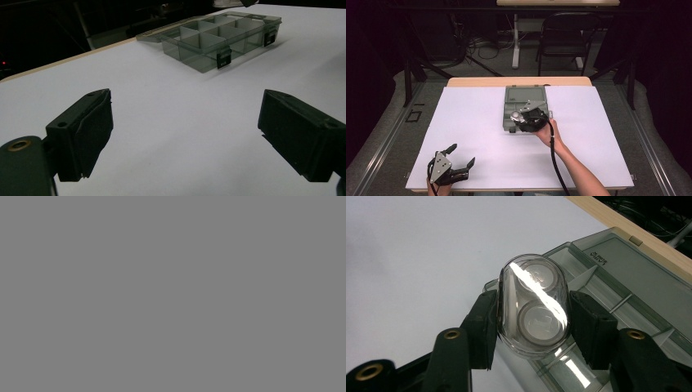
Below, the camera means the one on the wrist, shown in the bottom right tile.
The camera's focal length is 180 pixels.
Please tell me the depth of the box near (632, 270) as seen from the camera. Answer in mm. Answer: 260 mm.
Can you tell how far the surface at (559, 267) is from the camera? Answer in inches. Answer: 3.6 in.
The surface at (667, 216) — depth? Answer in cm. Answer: 143.7 cm.
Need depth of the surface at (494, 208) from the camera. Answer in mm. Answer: 324 mm.
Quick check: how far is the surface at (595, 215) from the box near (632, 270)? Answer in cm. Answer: 15.4 cm.
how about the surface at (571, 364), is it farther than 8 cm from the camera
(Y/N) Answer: Y.
